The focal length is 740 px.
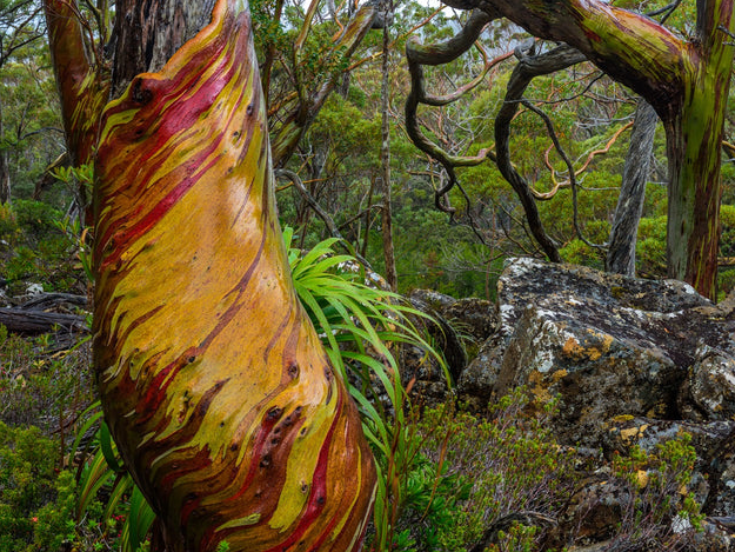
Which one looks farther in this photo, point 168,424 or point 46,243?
point 46,243

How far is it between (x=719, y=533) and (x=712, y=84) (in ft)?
12.0

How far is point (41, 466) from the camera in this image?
7.37ft

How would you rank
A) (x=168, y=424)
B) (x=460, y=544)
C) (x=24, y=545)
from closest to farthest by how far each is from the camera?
1. (x=168, y=424)
2. (x=24, y=545)
3. (x=460, y=544)

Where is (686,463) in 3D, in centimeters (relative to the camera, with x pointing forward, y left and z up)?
(247, -111, -65)

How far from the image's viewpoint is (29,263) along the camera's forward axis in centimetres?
732

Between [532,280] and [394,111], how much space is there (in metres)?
11.0

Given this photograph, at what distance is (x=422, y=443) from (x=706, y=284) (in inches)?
133

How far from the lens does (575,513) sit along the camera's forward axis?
2.54m

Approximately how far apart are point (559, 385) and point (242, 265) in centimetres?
232

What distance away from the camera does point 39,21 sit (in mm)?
19477

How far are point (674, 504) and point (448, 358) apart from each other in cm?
235

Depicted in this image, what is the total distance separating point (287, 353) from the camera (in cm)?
156

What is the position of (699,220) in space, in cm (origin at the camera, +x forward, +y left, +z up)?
(509, -238, 40)

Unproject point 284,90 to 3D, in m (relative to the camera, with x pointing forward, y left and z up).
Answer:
(10.87, 1.18, 2.67)

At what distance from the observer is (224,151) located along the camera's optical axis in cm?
162

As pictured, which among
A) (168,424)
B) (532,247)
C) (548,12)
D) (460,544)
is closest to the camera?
(168,424)

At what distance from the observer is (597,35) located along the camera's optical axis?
469cm

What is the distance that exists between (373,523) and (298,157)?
515 inches

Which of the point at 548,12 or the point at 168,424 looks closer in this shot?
the point at 168,424

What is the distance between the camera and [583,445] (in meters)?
3.39

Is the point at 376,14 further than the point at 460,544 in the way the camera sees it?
Yes

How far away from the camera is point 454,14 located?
12973mm
